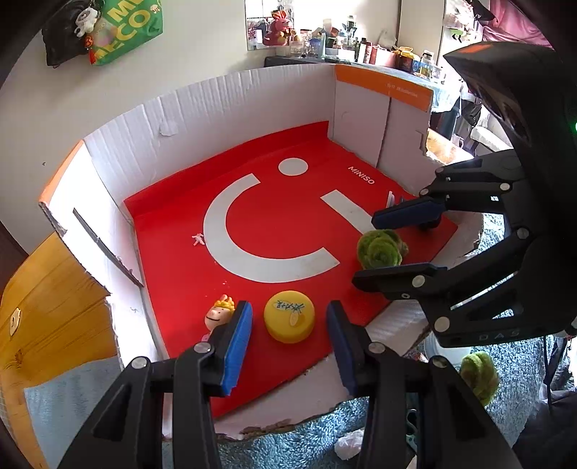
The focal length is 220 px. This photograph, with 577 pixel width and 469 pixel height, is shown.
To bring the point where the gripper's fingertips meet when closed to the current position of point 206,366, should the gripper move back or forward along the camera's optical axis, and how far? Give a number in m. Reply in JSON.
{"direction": "back", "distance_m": 0.060}

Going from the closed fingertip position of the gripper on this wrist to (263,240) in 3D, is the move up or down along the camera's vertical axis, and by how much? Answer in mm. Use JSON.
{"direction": "up", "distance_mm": 43}

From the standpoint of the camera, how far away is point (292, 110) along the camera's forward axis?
0.704ft

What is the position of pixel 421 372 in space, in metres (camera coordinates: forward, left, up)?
(0.064, -0.050, -0.046)

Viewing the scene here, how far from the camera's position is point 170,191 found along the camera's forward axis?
194mm

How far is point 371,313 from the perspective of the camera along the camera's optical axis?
0.436 feet

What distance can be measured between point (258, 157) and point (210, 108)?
0.081m

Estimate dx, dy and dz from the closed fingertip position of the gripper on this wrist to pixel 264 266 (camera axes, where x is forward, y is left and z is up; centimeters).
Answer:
(2.8, 1.7, 2.3)

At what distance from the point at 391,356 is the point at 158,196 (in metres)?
0.226

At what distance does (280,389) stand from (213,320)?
55 mm

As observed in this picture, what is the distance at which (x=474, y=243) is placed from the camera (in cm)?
10.6

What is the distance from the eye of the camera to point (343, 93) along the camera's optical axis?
8.23 inches

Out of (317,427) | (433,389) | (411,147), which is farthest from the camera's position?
(411,147)

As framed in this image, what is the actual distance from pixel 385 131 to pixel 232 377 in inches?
9.75

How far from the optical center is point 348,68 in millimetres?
178

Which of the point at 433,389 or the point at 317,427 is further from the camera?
the point at 317,427

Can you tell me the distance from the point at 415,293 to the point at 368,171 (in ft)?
0.555

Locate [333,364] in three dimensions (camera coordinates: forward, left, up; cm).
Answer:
(10.8, -2.4, -6.2)

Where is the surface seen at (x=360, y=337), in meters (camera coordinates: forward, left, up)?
(0.084, -0.030, -0.036)

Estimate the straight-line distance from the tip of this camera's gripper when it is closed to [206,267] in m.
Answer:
0.071

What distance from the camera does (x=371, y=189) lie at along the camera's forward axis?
20.6 cm

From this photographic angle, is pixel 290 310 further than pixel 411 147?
No

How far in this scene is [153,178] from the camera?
0.178 metres

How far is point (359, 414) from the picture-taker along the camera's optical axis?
3.94 inches

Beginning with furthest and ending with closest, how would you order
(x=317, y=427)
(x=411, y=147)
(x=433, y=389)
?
(x=411, y=147), (x=317, y=427), (x=433, y=389)

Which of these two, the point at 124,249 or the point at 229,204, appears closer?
the point at 124,249

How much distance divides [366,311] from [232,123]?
0.677 feet
